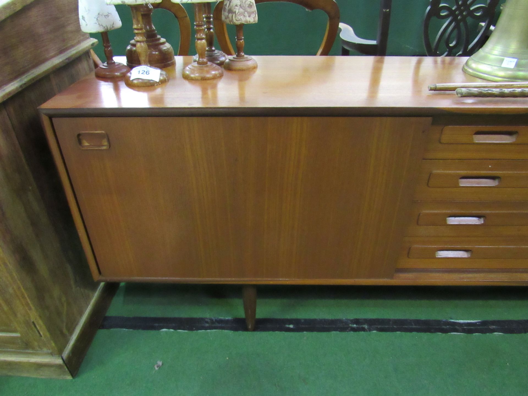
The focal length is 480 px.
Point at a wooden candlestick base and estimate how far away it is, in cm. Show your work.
Pixel: (201, 49)
Opposite edges: (198, 2), (203, 79)
Apparent span = √((203 − 198)² + (79 − 2)²) = 77 px
True span ≈ 16.6 cm
Depth = focal length × true span ÷ apparent span = 480 × 16.6 ÷ 77 = 103.5 cm
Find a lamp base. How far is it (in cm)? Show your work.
Pixel: (145, 80)
Opposite edges: (124, 82), (168, 78)
Apparent span = √((168 − 124)² + (82 − 78)²) = 44 px
True span ≈ 9.0 cm
Depth = focal length × true span ÷ apparent span = 480 × 9.0 ÷ 44 = 98.2 cm
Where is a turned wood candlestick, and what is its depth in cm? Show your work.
Pixel: (141, 52)
Opposite edges: (135, 5), (146, 85)
Apparent span = √((146 − 135)² + (85 − 5)²) = 81 px
True span ≈ 16.7 cm
Depth = focal length × true span ÷ apparent span = 480 × 16.7 ÷ 81 = 99.0 cm
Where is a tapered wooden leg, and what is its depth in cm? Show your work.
Pixel: (250, 305)
Opposite edges: (249, 284), (250, 331)
Apparent span = √((250 − 249)² + (331 − 284)²) = 47 px
True span ≈ 11.4 cm
Depth = focal length × true span ÷ apparent span = 480 × 11.4 ÷ 47 = 116.4 cm
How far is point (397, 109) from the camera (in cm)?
87.4
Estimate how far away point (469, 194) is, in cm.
100.4
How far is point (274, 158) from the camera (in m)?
0.93
